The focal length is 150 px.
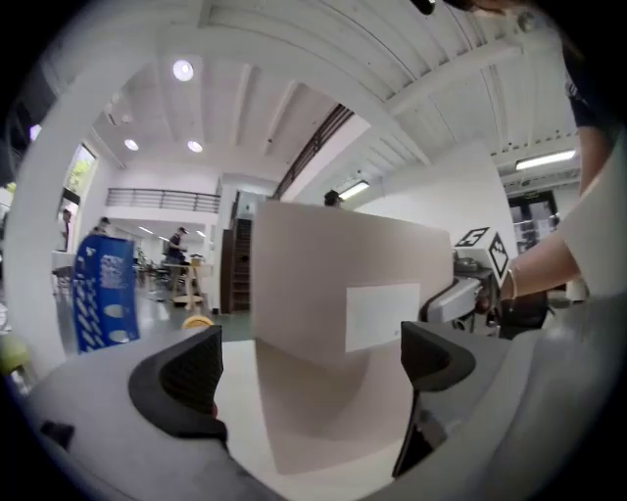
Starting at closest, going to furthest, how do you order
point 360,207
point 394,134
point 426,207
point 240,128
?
point 394,134 < point 426,207 < point 360,207 < point 240,128

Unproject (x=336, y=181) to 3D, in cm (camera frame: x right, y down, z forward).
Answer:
(47.0, -153.9, 302.8)

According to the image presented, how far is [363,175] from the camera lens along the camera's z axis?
9.051 ft

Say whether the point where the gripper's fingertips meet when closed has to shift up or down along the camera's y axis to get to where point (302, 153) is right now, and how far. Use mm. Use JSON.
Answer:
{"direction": "up", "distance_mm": 2698}

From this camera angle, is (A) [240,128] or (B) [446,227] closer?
(B) [446,227]

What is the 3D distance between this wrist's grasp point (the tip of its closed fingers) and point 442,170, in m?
2.86

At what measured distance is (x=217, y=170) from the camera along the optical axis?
545.8 centimetres

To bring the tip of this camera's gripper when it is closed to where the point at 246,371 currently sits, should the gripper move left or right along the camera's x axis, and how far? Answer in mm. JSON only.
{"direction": "left", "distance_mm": 192}

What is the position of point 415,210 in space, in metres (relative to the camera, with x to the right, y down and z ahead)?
(1.689, -0.690, 2.155)

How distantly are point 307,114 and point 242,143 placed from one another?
11.257ft

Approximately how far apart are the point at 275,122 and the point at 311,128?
144.8 centimetres

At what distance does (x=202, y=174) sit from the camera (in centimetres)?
513.4

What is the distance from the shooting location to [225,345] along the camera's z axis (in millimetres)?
423

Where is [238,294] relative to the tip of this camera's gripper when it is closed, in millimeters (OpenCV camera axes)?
(-1396, 716, 2356)

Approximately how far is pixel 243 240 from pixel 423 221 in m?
4.59

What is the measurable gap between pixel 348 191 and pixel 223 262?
8.438ft

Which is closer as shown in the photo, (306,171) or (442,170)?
(442,170)

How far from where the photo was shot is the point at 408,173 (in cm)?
225.0

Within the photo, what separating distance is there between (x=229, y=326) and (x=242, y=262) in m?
1.97

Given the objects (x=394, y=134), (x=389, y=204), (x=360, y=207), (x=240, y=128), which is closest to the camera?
(x=394, y=134)

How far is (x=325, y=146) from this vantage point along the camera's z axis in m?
2.26

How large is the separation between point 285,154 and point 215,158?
3.40 metres

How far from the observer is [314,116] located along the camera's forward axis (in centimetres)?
449.1

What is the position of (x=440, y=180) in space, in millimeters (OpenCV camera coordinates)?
(1943, -1110, 1756)

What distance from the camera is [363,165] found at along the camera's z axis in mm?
2456

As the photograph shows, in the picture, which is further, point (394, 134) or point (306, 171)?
point (306, 171)

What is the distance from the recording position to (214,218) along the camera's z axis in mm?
5287
